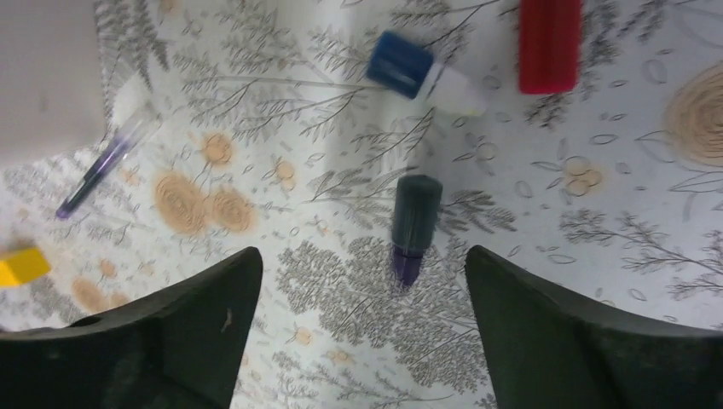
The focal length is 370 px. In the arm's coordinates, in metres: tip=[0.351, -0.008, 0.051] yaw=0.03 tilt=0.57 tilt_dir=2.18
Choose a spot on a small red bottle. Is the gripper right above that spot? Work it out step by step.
Small red bottle: at (551, 17)
Where the gripper would land: (390, 215)
Error right in the picture ≈ 0.058 m
Error up in the picture ≈ 0.085 m
Picture right, in the arm's axes = (cos(yaw), sin(yaw)) = (cos(0.03), sin(0.03)) = (1.000, 0.030)
Picture up, in the arm's axes = (-sin(yaw), cos(yaw)) = (-0.030, 1.000)
Move = error right * picture right + error up * picture up = 0.058 * (1.000, 0.030) + 0.085 * (-0.030, 1.000) = (0.055, 0.087) m
New position = tip + move = (0.351, -0.008) + (0.055, 0.087) = (0.406, 0.079) m
Distance to move = sqrt(0.055^2 + 0.087^2) = 0.103 m
Lined up (within 0.02 m)? 0.103 >= 0.02, so no
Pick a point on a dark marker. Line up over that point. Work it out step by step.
Dark marker: at (418, 187)
Where the gripper would land: (390, 215)
Error right in the picture ≈ 0.014 m
Error up in the picture ≈ 0.018 m
Picture right, in the arm's axes = (cos(yaw), sin(yaw)) = (cos(0.03), sin(0.03)) = (1.000, 0.030)
Picture up, in the arm's axes = (-sin(yaw), cos(yaw)) = (-0.030, 1.000)
Move = error right * picture right + error up * picture up = 0.014 * (1.000, 0.030) + 0.018 * (-0.030, 1.000) = (0.013, 0.018) m
New position = tip + move = (0.351, -0.008) + (0.013, 0.018) = (0.364, 0.010) m
Distance to move = sqrt(0.013^2 + 0.018^2) = 0.022 m
Lined up to begin with (within 0.02 m)? 0.022 >= 0.02, so no
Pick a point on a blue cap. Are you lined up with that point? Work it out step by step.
Blue cap: at (400, 63)
Where the gripper would land: (390, 215)
Error right in the picture ≈ 0.006 m
Error up in the picture ≈ 0.071 m
Picture right, in the arm's axes = (cos(yaw), sin(yaw)) = (cos(0.03), sin(0.03)) = (1.000, 0.030)
Picture up, in the arm's axes = (-sin(yaw), cos(yaw)) = (-0.030, 1.000)
Move = error right * picture right + error up * picture up = 0.006 * (1.000, 0.030) + 0.071 * (-0.030, 1.000) = (0.004, 0.071) m
New position = tip + move = (0.351, -0.008) + (0.004, 0.071) = (0.355, 0.063) m
Distance to move = sqrt(0.004^2 + 0.071^2) = 0.071 m
Lined up (within 0.02 m)? 0.071 >= 0.02, so no
